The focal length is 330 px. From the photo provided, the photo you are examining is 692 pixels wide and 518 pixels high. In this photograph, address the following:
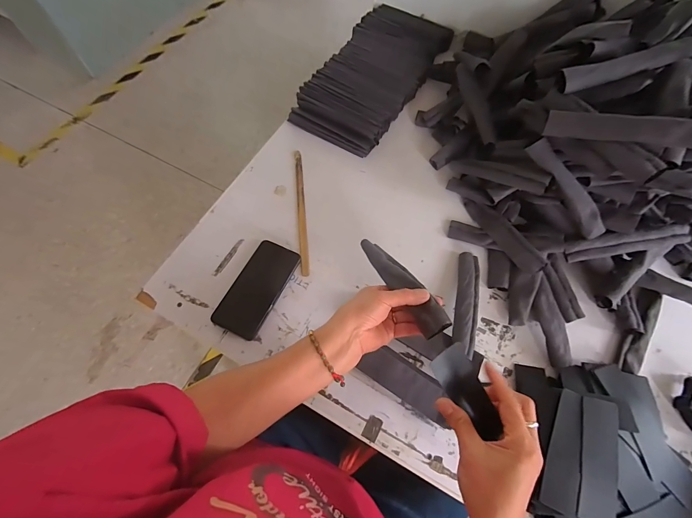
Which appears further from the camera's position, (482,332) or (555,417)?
(482,332)

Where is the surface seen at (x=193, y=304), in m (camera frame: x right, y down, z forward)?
(-0.254, 0.076, 0.544)

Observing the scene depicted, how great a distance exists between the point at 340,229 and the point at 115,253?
4.253ft

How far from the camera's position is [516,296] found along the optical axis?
54.3cm

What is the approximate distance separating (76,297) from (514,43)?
1719 mm

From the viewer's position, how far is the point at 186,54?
6.397 feet

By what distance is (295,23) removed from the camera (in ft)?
7.163

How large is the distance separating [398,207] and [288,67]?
1818 millimetres

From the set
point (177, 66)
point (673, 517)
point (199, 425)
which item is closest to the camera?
point (199, 425)

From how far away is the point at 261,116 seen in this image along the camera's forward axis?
1.768 meters

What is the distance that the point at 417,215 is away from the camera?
630mm

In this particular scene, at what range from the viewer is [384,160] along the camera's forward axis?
0.686 meters

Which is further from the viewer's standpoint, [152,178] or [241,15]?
[241,15]

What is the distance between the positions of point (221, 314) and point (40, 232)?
58.51 inches

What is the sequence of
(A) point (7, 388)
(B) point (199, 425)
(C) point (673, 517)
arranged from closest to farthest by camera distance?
(B) point (199, 425) → (C) point (673, 517) → (A) point (7, 388)

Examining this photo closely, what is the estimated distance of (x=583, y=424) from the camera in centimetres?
45.1

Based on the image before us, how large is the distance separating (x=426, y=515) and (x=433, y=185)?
1.861 ft

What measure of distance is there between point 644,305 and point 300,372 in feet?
1.946

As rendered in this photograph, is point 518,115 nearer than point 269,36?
Yes

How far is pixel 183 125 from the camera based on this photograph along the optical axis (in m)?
1.687

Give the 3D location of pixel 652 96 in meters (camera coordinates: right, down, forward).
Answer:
(0.452, -0.239, 0.482)

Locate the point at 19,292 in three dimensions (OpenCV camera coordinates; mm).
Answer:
(-1340, 138, 1341)

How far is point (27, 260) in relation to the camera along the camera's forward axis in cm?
139.3
